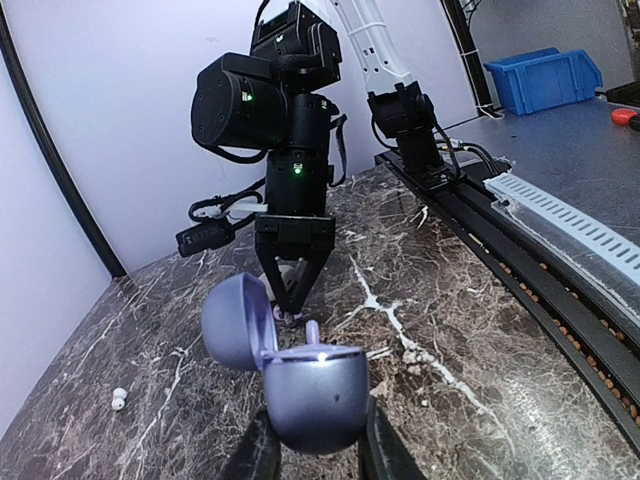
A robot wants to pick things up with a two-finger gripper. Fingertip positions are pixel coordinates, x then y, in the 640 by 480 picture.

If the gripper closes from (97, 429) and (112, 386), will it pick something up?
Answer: No

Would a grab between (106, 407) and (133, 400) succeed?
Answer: Yes

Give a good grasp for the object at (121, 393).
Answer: [[108, 406], [132, 398]]

